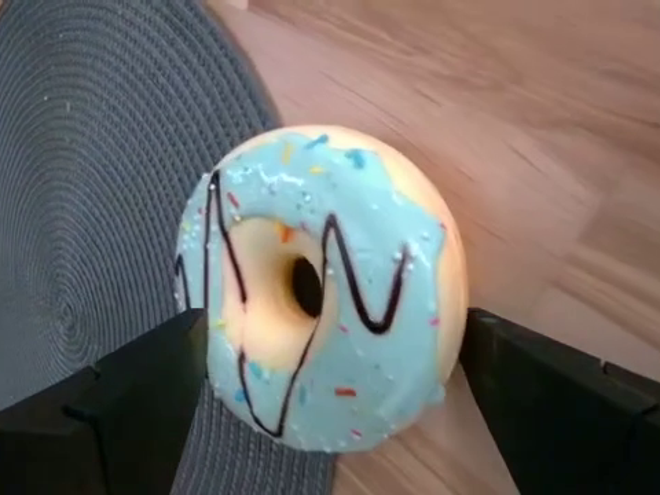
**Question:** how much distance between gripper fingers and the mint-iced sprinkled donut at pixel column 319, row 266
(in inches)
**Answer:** Something like 0.7 inches.

